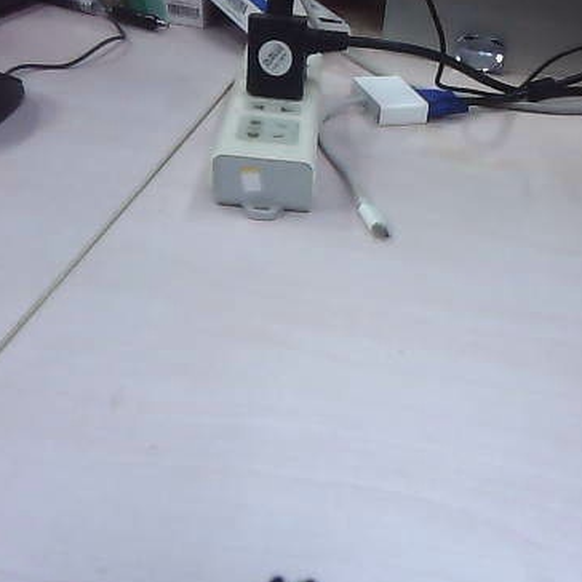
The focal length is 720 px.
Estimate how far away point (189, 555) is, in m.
0.234
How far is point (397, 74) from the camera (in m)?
0.616
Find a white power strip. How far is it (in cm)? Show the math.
Pixel: (266, 146)
Endpoints: (219, 131), (318, 140)
Size in pixels = √((318 - 219)² + (140 - 131)²) = 99 px
True size ≈ 5.5 cm
Depth = focal length · true size / size in pixels = 720 · 5.5 / 99 = 40.0 cm
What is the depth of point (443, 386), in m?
0.312
